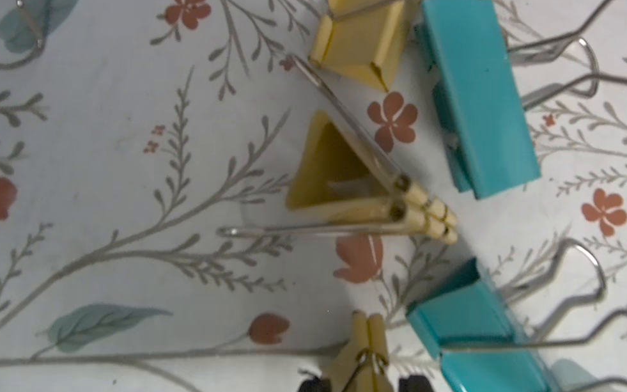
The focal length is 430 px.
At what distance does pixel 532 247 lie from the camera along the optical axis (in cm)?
12.9

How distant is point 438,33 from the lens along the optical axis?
0.341 ft

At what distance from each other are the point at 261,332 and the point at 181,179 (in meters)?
0.05

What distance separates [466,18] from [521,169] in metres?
0.04

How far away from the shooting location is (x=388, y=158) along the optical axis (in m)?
0.13

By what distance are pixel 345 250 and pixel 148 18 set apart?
87mm

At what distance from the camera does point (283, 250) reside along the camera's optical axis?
12.9cm

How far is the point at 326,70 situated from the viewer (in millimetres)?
130

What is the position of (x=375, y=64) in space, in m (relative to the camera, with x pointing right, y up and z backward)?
(0.017, 0.033, -0.111)

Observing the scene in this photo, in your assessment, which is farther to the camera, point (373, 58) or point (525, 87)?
point (525, 87)

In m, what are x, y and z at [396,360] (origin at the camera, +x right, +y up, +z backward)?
(0.025, -0.045, -0.128)

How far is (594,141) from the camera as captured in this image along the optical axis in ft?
0.43

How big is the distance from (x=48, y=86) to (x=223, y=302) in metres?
0.08

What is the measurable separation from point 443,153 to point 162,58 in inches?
3.50

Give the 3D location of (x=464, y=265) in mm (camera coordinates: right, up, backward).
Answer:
(46, -19, -127)

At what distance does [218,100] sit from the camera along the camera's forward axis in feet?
0.42

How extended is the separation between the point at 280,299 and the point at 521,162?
7.6 cm

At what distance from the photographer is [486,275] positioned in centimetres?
12.6

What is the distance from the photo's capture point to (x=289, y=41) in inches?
5.13
